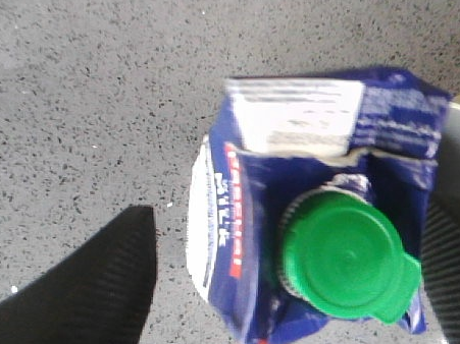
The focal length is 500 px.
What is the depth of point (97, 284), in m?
0.08
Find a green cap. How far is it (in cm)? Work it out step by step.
Position in the image: (347, 264)
Edges: (287, 220), (410, 299)
Size in the image = √((410 − 287)² + (299 − 220)²) = 146 px
Real size ≈ 4.2 cm
Depth = focal length × real size ÷ size in the image = 500 × 4.2 ÷ 146 = 14.4 cm
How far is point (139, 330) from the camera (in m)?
0.10
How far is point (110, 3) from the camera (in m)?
0.34
